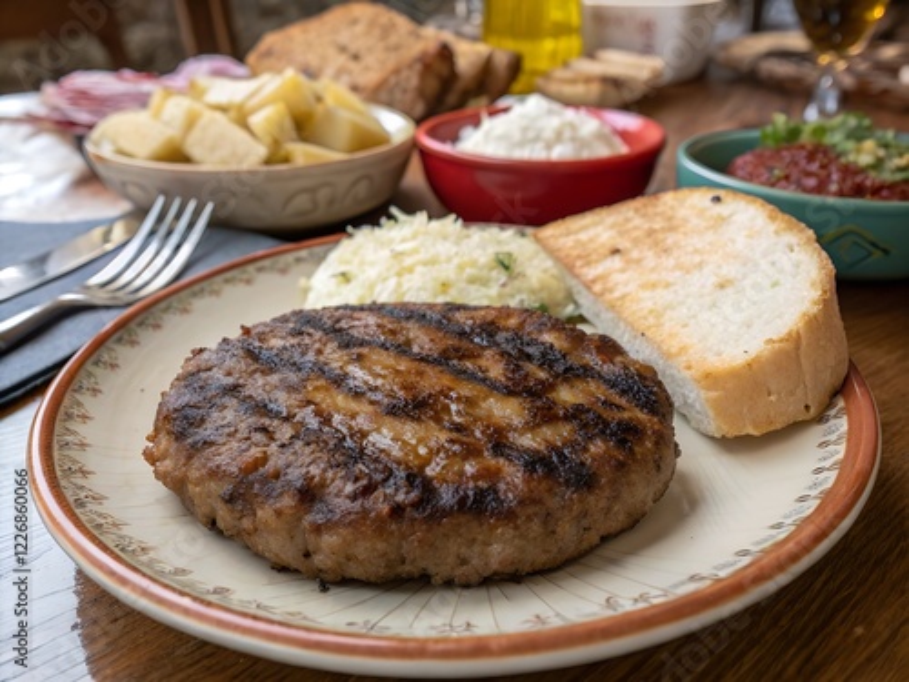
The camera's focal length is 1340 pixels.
The vector from the grilled meat patty at (417, 442) to the bowl of potatoes at (259, 150) has a length of 9.8 in.
The vector from the white ceramic bowl at (271, 182) to point (686, 202) has a length of 7.3 in.
The vector from the red bowl at (535, 177) to point (346, 346) has a length of 7.5 in.
The vector from the crusty bread slice at (713, 304) to point (202, 190) has a length of 9.9 in.
